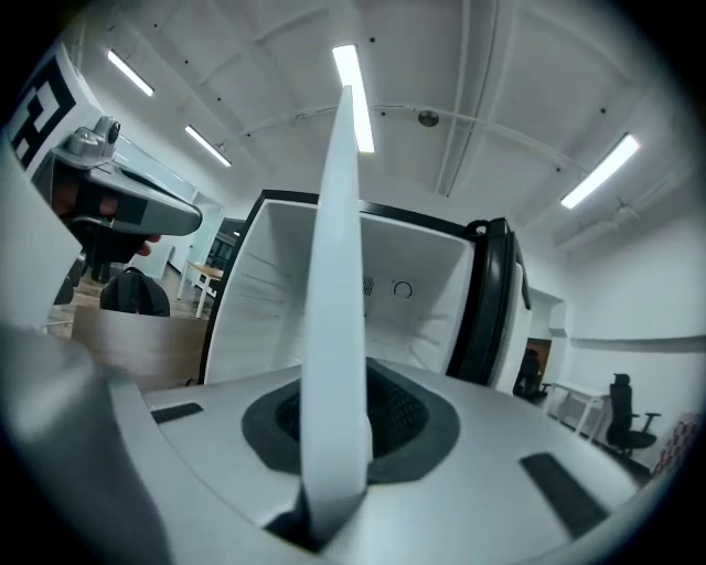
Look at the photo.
The real-world distance between the shelf seen at 338,276 and the spot at 373,159 is approximately 324.5cm.
From the lens, the fridge seen at 276,297 is about 39.6cm away.
Taking depth into account, the spot at 293,209 and the fridge seen at 276,297 are 22.6cm apart.
Seen from the camera, the spot at 263,363 lies at a depth of 36.4cm.
The camera is separated from the spot at 399,307 by 40.3cm.
Straight-line distance, the spot at 406,176 to the spot at 432,236: 310.4cm.
When the spot at 406,176 and the spot at 432,236 are compared by distance to the camera, the closer is the spot at 432,236.
